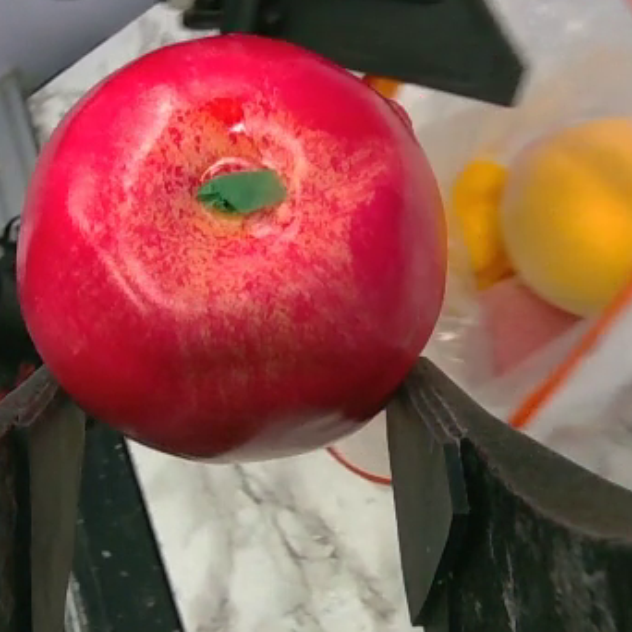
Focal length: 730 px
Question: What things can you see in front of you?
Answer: A red apple, yellow round items in a clear bag, and a marbled surface.

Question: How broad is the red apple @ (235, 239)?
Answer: That'd be about 0.068 m.

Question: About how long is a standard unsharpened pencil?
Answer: A standard unsharpened pencil is about 19 centimetres long.

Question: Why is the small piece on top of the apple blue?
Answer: It's actually green, not blue.

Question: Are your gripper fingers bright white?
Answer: No, the gripper fingers are dark.

